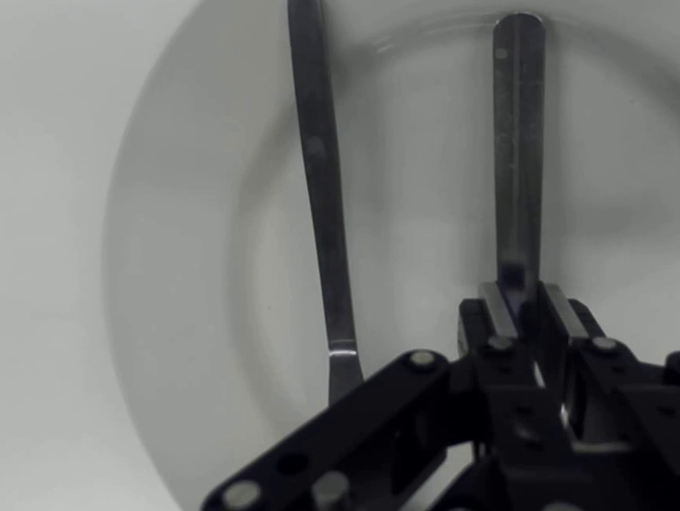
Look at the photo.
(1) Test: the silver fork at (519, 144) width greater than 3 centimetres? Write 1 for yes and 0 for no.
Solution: 0
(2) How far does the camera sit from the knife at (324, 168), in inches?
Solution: 6.7 inches
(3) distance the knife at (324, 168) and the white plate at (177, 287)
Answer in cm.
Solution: 6.9 centimetres
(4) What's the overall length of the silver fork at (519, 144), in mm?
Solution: 89 millimetres
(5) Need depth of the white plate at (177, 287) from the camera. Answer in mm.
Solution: 188 millimetres
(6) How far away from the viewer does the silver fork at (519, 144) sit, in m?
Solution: 0.166 metres
